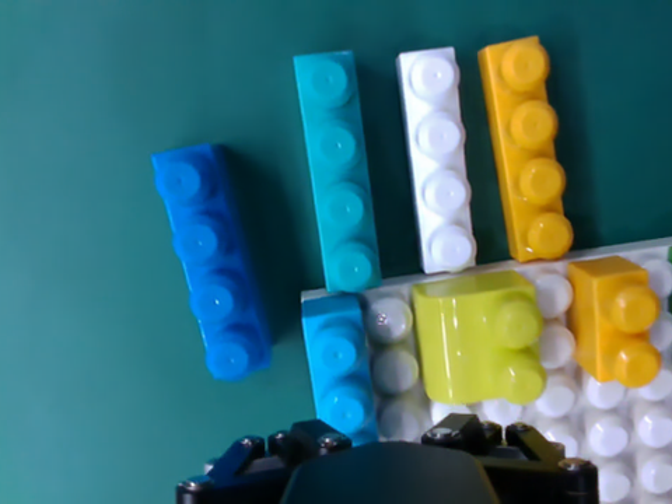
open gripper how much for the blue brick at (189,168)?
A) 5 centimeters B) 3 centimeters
B
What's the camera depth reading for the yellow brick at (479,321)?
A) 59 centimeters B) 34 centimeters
B
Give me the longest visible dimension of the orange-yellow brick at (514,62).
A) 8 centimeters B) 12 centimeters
B
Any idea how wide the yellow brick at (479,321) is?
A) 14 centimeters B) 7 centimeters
B
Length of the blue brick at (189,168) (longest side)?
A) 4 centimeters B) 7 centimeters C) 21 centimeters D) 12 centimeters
D
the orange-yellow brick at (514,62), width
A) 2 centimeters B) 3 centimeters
B
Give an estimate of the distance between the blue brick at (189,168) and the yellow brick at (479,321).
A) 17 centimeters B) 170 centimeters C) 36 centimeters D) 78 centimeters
A
